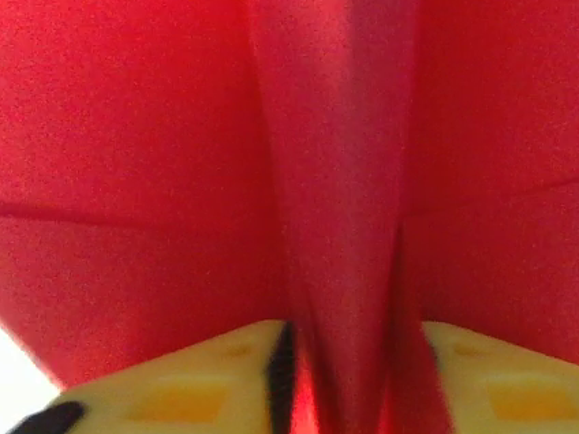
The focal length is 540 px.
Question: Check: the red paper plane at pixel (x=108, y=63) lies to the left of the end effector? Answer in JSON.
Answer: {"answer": true}

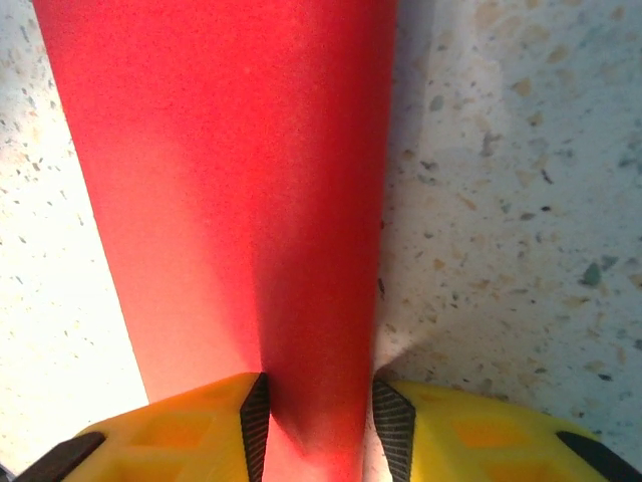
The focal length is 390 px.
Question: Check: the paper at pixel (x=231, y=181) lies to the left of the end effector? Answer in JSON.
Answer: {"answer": true}

